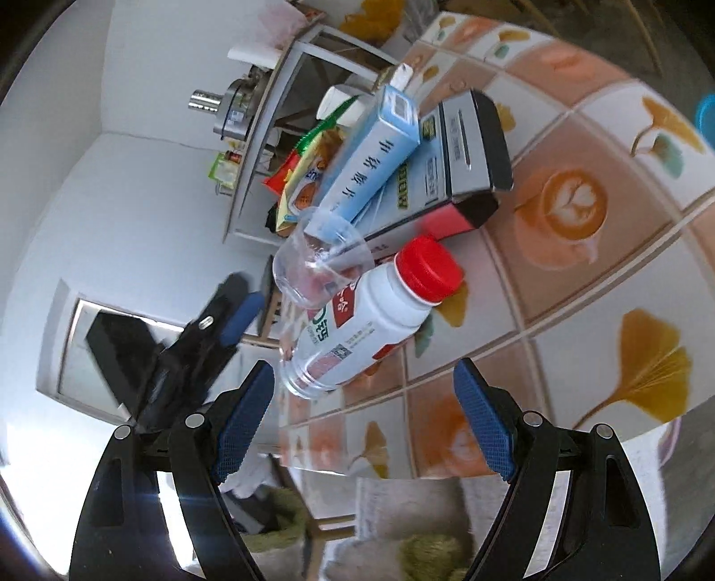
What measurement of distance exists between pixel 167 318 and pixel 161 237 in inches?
26.96

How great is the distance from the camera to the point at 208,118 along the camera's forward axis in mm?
1916

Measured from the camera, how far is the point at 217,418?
0.240 feet

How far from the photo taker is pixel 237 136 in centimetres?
101.4

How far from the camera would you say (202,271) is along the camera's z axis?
184.4 centimetres

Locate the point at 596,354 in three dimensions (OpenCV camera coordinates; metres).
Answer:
(0.118, 0.031, 0.101)

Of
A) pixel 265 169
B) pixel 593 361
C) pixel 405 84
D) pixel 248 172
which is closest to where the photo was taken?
pixel 593 361

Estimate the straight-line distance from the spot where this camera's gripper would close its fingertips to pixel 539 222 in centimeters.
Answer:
14.0

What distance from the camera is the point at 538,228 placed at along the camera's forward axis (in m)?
0.147

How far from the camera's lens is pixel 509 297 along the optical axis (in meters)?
0.160

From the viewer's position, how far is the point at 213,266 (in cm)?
189.6

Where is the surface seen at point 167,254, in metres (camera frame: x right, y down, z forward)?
(-1.543, -0.315, 1.739)

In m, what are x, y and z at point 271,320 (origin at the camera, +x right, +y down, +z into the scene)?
(-0.503, 0.143, 1.431)

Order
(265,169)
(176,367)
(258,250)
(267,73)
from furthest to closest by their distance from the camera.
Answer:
(258,250) → (265,169) → (267,73) → (176,367)

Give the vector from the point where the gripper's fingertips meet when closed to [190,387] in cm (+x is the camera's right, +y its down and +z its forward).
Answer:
(-11.6, 2.5, 1.9)

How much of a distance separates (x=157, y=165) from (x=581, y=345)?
3044mm

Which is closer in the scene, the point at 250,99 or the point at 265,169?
the point at 250,99

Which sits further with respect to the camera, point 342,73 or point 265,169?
point 265,169

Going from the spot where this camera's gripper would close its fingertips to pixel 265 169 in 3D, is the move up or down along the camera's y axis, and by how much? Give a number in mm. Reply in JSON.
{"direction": "up", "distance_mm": 957}

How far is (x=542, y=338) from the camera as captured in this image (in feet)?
0.435

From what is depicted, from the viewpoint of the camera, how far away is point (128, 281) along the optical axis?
150.0cm

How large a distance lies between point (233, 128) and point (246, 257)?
1.239 meters

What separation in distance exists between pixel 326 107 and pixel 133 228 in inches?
86.02

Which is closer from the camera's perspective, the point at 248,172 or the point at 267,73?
the point at 267,73

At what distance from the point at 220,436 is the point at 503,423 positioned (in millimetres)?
87

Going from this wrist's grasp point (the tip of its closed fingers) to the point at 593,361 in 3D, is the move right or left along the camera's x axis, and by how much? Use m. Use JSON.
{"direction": "right", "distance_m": 0.116}

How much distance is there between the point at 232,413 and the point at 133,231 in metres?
2.475
